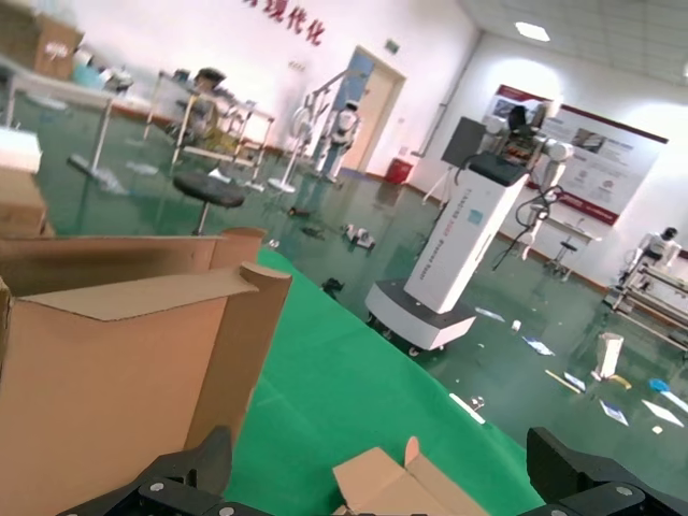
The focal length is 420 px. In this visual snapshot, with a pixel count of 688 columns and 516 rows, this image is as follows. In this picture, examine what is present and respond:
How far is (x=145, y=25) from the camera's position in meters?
4.32

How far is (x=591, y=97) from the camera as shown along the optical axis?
6810mm

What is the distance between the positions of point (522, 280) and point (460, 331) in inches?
134.82

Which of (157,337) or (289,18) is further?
(289,18)

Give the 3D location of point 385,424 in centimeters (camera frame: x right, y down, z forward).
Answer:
(6.0, 25.1, 64.6)

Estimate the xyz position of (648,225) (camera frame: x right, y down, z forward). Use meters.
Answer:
(4.720, -0.552, 6.503)

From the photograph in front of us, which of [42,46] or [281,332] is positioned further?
[42,46]

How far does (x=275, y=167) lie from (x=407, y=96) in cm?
335.3

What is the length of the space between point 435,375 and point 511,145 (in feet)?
4.62

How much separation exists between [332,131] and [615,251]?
16.004 feet

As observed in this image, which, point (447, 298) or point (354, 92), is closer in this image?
point (447, 298)

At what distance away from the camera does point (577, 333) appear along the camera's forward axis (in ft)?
14.32

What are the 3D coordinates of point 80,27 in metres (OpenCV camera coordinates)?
(-2.519, -2.207, 3.938)

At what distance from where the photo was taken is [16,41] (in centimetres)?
211.7

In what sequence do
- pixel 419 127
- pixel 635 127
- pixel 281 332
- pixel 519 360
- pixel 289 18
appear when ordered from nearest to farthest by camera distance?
pixel 281 332 < pixel 519 360 < pixel 289 18 < pixel 635 127 < pixel 419 127

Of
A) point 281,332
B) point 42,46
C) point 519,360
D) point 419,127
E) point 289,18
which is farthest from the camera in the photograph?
point 419,127

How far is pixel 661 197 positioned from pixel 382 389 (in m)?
7.54

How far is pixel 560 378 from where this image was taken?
3.11 metres

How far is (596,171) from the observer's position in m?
6.83

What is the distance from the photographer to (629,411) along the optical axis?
3.10 m

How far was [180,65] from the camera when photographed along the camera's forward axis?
4760 millimetres

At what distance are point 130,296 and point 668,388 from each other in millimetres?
5041

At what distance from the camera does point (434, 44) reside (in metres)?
7.52
